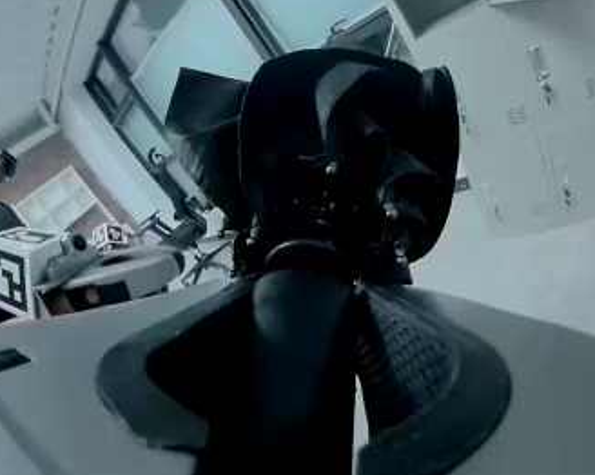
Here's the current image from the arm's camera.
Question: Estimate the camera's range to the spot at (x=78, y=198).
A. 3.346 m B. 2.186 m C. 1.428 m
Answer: A

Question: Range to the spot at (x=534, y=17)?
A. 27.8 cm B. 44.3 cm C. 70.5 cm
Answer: B

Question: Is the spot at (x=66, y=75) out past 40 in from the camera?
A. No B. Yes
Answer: B

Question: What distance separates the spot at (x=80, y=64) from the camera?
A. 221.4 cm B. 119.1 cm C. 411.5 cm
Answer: A

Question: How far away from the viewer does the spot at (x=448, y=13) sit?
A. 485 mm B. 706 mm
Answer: B

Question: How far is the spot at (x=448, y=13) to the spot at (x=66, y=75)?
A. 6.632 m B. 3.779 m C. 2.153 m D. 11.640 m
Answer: B

